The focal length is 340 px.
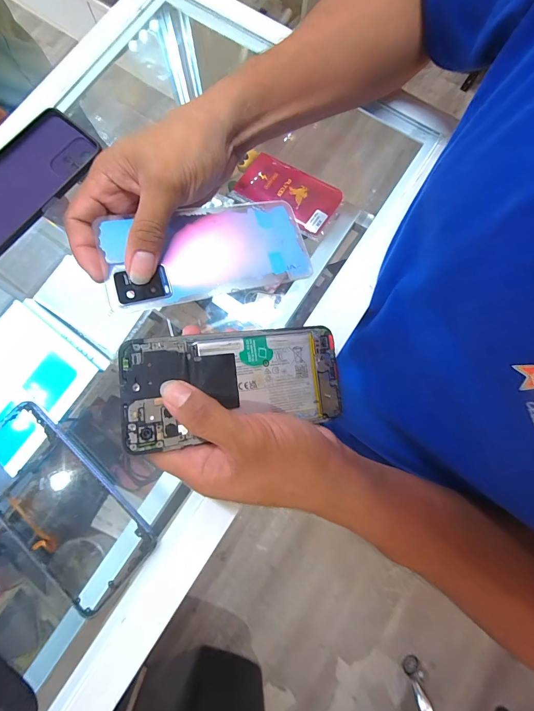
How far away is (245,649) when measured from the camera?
1.372 metres

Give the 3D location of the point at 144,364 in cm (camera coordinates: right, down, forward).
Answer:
(-8.2, 0.2, 21.8)

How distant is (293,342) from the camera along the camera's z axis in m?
0.257

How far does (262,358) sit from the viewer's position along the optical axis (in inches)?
9.74

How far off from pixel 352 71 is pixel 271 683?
1707 mm

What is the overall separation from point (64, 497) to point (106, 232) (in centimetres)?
68.0

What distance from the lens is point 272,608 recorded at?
4.382ft

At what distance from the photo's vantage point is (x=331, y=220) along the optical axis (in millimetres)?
503

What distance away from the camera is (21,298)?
47.4 centimetres

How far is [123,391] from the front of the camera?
0.215 meters

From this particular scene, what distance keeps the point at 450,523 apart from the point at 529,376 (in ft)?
0.439

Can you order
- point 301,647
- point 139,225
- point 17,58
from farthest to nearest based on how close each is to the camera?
1. point 301,647
2. point 17,58
3. point 139,225

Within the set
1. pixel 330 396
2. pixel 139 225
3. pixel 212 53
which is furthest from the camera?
pixel 212 53

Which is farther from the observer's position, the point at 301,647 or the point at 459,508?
the point at 301,647

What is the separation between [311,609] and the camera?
136.1 cm

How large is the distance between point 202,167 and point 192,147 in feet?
0.044

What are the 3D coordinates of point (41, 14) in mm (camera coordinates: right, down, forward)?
(-1070, -1623, 1289)

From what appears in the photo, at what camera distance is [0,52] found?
16.66 inches

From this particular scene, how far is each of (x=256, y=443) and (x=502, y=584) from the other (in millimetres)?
194

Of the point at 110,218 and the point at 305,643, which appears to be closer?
the point at 110,218

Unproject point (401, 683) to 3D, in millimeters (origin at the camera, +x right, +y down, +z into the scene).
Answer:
(450, 1096, 1377)

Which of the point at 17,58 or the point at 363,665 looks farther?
the point at 363,665

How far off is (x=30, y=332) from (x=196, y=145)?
0.407 m
